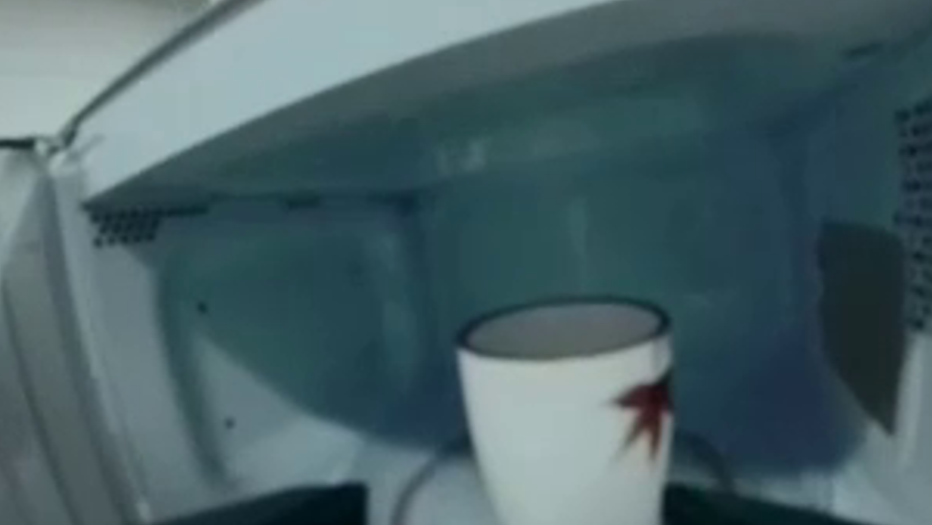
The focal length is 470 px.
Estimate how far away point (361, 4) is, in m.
0.09
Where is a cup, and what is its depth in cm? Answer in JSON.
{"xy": [560, 380], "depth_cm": 13.6}
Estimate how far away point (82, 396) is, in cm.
14.7
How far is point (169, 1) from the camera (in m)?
2.56
